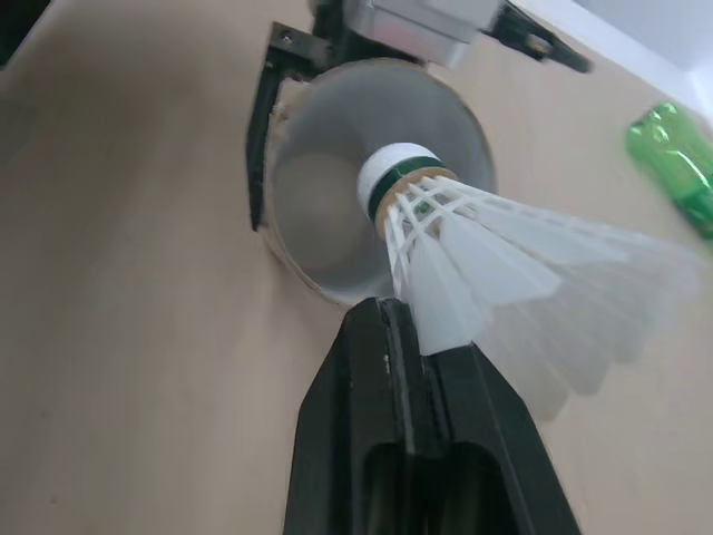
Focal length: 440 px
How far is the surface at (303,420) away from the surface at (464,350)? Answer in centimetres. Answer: Close to 2.6 cm.
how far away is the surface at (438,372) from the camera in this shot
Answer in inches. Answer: 2.5 in, roughly.
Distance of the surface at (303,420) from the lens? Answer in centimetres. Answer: Close to 6.1 cm.
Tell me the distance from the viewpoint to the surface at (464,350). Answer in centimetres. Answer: I'd say 6.7 cm.
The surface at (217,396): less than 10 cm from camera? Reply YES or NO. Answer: NO
